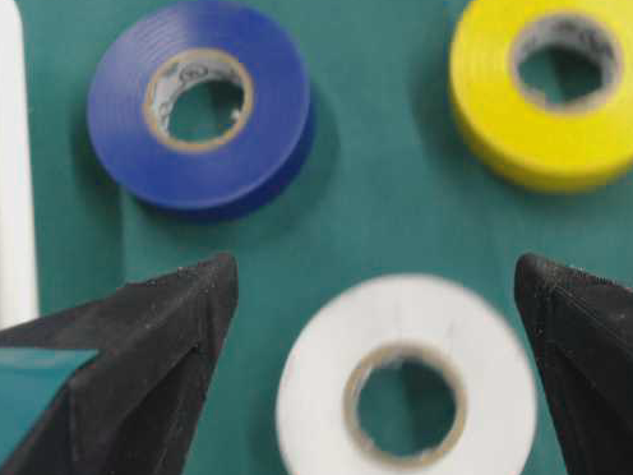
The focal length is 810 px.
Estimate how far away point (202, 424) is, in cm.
25.9
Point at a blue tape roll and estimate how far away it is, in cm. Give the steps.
Location: (186, 45)
Opposite edges: (88, 108), (310, 108)
Span in the image = 310 - 88 = 222 px
Real span ≈ 7.5 cm
Depth = focal length × real span / span in the image = 810 × 7.5 / 222 = 27.4 cm
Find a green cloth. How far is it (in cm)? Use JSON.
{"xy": [391, 196], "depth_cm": 27.5}
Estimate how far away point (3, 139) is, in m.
0.243
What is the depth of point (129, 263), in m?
0.276
